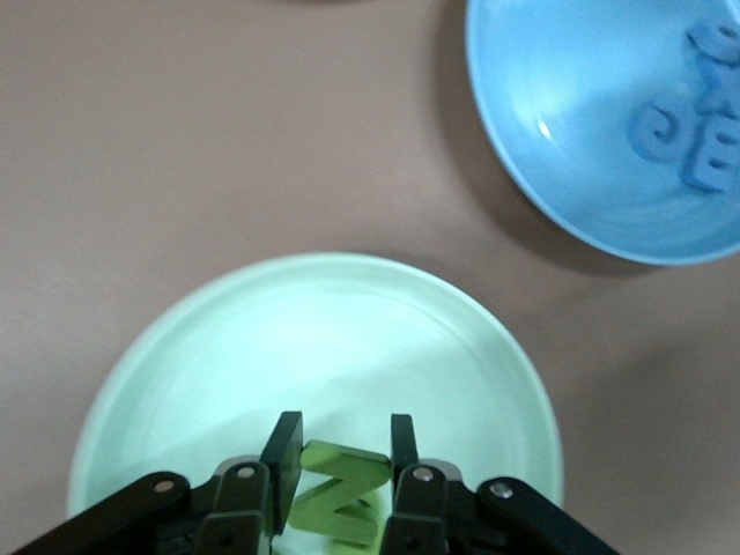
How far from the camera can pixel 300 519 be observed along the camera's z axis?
14.4cm

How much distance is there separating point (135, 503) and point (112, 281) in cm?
12.3

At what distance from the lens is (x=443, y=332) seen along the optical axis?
0.20 metres

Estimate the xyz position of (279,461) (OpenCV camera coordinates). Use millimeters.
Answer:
(-27, 51, 126)

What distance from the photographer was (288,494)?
0.450 feet

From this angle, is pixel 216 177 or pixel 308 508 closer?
pixel 308 508

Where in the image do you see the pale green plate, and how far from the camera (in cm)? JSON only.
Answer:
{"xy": [311, 337], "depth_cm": 19.9}

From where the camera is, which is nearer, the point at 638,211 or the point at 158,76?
the point at 158,76

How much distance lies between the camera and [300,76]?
0.21m

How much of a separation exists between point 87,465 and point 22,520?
6.4 cm

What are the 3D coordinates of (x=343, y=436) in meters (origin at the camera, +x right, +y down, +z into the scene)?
(-0.014, 0.070, 0.204)

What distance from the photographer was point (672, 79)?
22.8 cm

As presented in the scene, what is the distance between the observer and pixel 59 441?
0.629 ft

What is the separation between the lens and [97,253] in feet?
0.64

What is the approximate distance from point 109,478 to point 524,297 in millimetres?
196

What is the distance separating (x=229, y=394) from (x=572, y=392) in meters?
0.17

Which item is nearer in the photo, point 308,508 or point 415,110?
point 308,508

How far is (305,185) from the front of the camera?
8.23 inches
